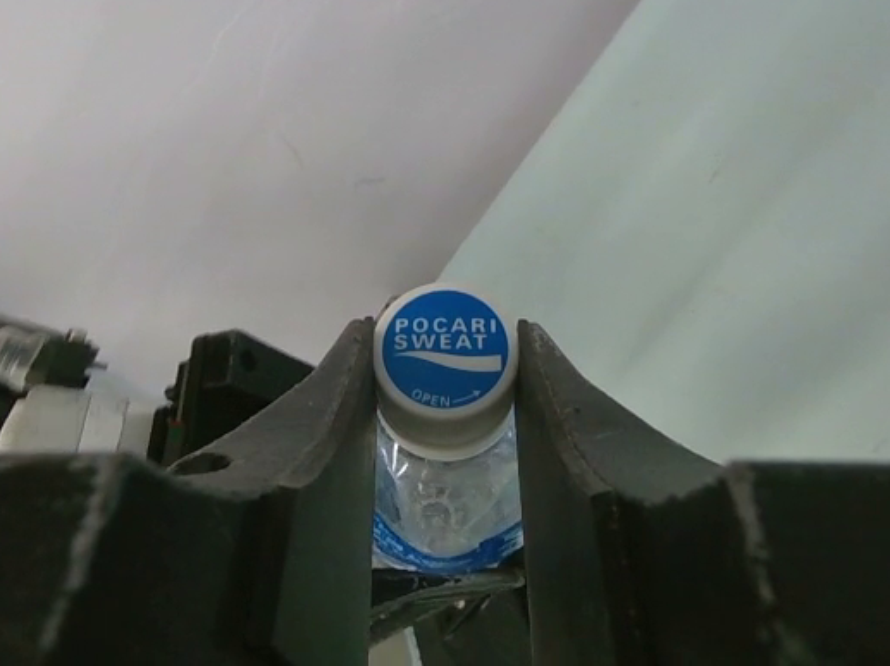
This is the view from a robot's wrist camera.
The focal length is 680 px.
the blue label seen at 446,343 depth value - 0.13 meters
